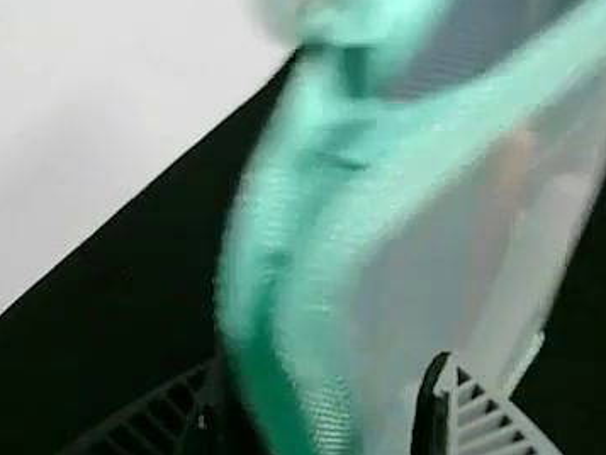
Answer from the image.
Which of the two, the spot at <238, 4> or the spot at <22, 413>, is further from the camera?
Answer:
The spot at <238, 4>.
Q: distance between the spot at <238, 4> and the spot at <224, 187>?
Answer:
12.0 cm.
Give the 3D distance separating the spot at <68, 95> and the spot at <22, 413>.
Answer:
16.1 cm.
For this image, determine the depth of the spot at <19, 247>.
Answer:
39.2 cm.
